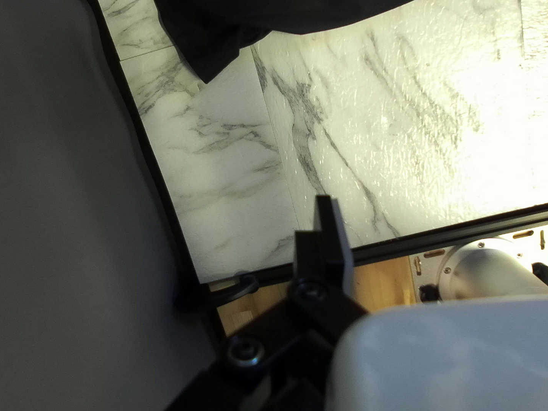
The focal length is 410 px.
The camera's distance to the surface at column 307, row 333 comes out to 102 mm.
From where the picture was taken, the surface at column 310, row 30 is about 484 mm away.
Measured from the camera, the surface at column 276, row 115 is 517 mm away.
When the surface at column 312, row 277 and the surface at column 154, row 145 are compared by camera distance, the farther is the surface at column 154, row 145.
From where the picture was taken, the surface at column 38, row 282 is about 335 mm away.
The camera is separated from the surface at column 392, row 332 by 76 mm.
